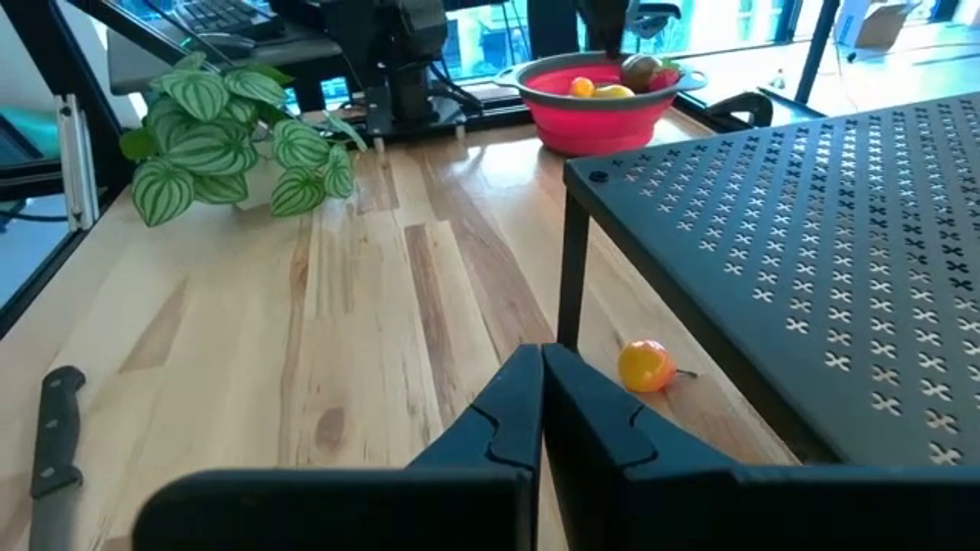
Suppose you tipped the photo onto its side so its top edge faced right. Which of the brown kiwi at column 640, row 66 or the orange fruit at column 648, row 369 would sit nearer the right edge?
The brown kiwi.

If a hook dragged the brown kiwi at column 640, row 66 horizontally until it reached the nearer side edge of the picture, would it move right or left?
Right.

Which has less clearance from the photo's top edge, the orange fruit at column 648, row 369 or the leafy plant at column 216, row 114?
The leafy plant.

Coming at the brown kiwi at column 640, row 66 from the side opposite the leafy plant at column 216, row 114: is that the right or left in the camera image?
Right.

Suppose someone exchanges the positions of the leafy plant at column 216, row 114 and the orange fruit at column 648, row 369; where would the leafy plant at column 216, row 114 sit relative to the orange fruit at column 648, row 369 in the photo, left or right?
Right.

